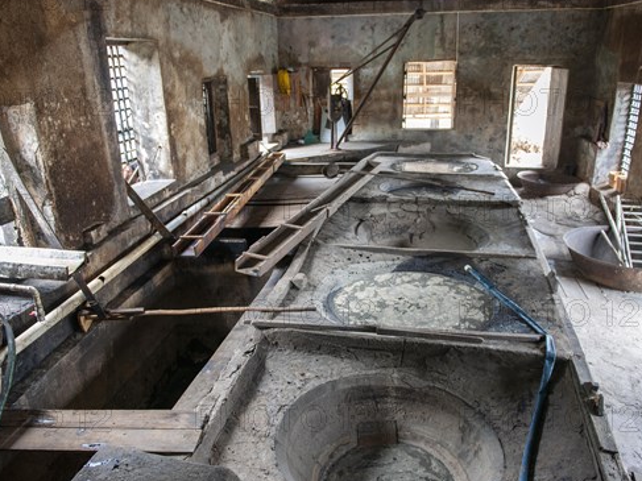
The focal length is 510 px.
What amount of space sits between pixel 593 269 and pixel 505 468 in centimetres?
614

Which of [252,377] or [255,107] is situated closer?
[252,377]

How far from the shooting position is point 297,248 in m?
6.90

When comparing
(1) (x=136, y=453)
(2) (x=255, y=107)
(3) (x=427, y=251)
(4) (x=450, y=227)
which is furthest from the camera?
(2) (x=255, y=107)

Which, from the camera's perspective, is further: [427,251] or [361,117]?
[361,117]

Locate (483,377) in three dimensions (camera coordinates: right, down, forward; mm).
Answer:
(1414, 1195, 4456)

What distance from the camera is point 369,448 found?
15.2 feet

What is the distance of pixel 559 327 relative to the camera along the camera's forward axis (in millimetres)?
4843

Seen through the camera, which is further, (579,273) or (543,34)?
(543,34)

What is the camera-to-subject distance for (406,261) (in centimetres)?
662

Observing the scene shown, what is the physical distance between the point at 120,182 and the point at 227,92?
4.25m

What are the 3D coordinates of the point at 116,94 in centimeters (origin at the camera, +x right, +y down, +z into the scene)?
(-292, -209, 736)

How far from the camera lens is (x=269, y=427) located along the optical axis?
12.8ft

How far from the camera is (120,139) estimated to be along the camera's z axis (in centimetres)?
762

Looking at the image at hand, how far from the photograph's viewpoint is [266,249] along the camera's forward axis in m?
6.52

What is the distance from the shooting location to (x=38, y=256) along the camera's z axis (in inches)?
181

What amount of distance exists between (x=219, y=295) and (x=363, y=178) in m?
3.76

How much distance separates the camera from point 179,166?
7.99 meters

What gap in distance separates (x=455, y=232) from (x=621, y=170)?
636 centimetres

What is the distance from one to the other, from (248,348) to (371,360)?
111 cm

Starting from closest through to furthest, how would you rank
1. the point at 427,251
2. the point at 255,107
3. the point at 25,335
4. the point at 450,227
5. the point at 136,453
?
the point at 136,453 → the point at 25,335 → the point at 427,251 → the point at 450,227 → the point at 255,107

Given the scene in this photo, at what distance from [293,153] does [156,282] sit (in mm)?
6762

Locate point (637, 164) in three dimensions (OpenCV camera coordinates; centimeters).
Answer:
(653, -158, 1056)
